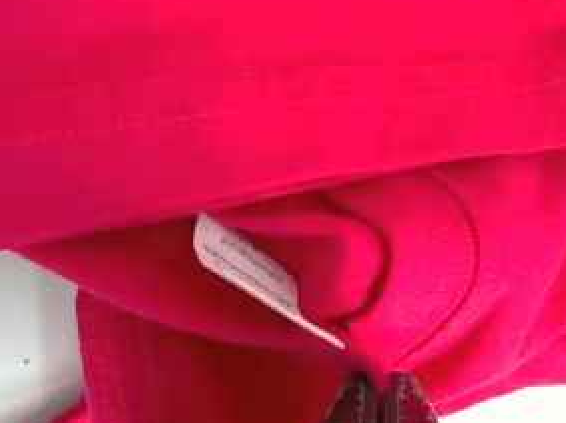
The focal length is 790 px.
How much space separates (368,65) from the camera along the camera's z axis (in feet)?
0.533

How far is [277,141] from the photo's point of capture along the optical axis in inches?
5.94

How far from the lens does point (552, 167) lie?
18.1 centimetres

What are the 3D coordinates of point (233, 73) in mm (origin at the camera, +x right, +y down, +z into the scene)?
(-8, -25, 150)

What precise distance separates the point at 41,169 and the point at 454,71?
0.087m

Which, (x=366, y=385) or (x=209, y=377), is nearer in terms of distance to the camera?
(x=366, y=385)

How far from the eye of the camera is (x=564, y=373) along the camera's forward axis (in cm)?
24.6

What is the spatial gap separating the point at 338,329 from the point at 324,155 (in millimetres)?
34

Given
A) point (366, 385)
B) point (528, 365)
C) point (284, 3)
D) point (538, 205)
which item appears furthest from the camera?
point (528, 365)

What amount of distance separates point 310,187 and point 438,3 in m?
0.051

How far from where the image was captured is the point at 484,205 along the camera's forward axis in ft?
0.552

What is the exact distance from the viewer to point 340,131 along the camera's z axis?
15.6 cm

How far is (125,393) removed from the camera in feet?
0.522

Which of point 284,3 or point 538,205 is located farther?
point 538,205

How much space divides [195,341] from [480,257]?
0.062m

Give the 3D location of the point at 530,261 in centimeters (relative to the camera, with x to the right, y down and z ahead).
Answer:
(5.7, 1.1, 17.4)

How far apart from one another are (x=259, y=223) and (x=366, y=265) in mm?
22

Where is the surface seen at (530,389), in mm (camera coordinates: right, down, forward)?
(85, 61, 256)

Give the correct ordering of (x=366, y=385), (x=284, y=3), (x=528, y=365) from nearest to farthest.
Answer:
1. (x=366, y=385)
2. (x=284, y=3)
3. (x=528, y=365)

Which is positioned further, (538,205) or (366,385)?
(538,205)

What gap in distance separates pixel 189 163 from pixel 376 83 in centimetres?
4.3

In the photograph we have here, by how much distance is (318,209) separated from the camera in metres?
0.157

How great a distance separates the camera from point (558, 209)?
7.05 inches
